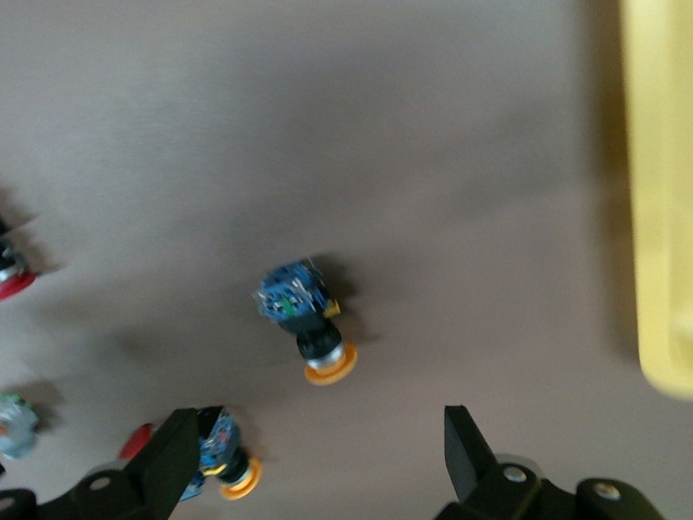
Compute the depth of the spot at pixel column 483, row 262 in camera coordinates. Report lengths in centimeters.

It's about 24.9 centimeters away.

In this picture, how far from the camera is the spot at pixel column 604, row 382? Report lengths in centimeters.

Close to 28.4 centimeters.

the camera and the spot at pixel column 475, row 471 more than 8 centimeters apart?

yep

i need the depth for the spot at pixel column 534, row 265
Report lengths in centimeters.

About 24.5 centimeters.

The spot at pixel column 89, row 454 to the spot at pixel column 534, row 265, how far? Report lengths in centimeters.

I'd say 46.9 centimeters.

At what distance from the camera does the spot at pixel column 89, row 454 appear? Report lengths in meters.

0.434 meters from the camera.

